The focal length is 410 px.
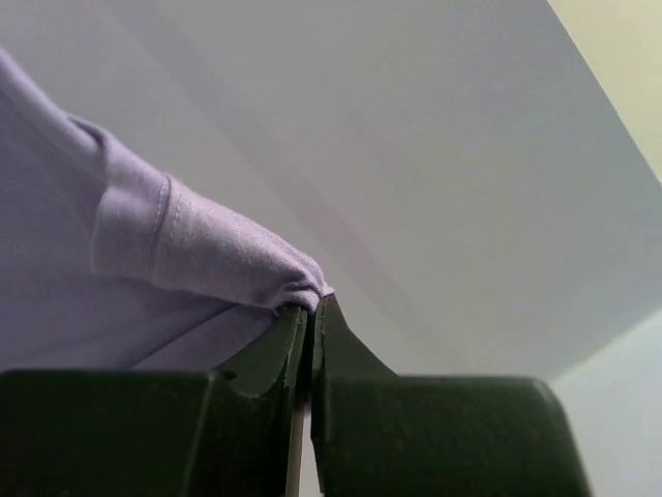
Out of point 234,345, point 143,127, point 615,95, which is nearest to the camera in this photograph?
point 234,345

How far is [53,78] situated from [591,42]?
2.517 ft

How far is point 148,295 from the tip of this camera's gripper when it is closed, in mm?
64

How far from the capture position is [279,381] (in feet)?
0.230

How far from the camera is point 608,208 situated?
1.989 ft

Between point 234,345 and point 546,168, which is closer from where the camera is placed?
point 234,345

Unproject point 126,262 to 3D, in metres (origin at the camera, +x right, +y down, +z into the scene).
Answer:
(-0.068, 0.003, 0.134)

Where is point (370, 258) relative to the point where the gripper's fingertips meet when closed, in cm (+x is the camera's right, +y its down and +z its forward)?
(6.7, -1.1, 47.3)

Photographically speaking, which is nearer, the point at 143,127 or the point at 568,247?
the point at 143,127

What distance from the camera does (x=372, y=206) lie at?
60.1 cm

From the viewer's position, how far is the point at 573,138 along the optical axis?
1.894 feet

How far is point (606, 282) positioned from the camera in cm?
63.8

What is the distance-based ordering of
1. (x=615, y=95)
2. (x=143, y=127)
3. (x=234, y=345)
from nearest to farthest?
(x=234, y=345)
(x=143, y=127)
(x=615, y=95)

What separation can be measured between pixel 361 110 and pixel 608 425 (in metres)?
0.561

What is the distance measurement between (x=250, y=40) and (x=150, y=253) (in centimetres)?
49.7

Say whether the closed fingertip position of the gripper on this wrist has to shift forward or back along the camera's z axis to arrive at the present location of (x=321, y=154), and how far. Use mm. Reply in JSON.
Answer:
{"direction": "forward", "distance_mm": 430}

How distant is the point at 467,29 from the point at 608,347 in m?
0.541

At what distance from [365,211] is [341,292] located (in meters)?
0.132

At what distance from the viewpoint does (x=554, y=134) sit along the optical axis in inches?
22.66

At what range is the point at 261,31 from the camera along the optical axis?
0.534 meters

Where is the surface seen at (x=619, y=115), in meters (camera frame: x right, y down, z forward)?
(0.410, -0.198, 0.570)

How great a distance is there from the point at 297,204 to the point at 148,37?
0.971ft

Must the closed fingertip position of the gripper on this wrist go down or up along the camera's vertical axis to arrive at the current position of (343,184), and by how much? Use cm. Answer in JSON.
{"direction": "up", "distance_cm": 11.8}

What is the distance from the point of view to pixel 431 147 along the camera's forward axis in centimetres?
57.9

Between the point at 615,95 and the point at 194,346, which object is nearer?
the point at 194,346

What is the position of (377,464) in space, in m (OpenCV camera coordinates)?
(0.003, 0.015, 0.030)

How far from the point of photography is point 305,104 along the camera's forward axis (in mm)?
560
